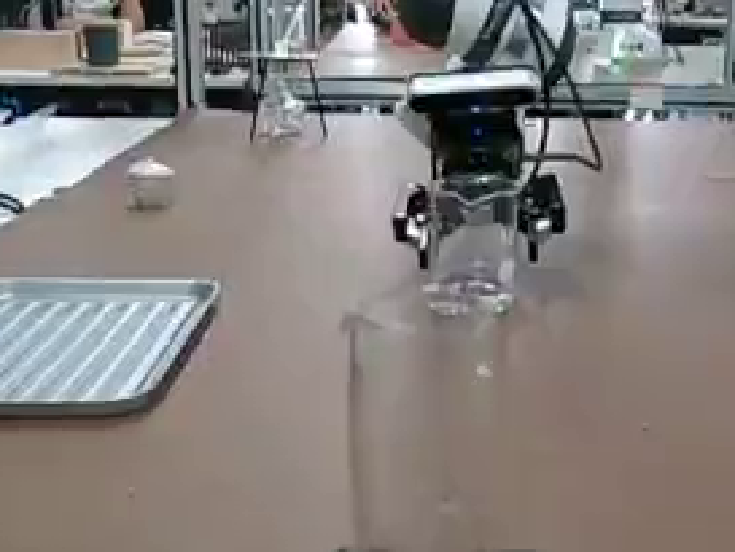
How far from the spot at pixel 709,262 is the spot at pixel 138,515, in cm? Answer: 62.3
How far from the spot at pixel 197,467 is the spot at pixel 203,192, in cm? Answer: 73.5
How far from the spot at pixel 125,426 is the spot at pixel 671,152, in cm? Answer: 114.5
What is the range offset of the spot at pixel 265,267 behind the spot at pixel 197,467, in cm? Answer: 37.3
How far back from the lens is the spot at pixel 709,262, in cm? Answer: 96.2
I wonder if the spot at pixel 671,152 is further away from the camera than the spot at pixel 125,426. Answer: yes
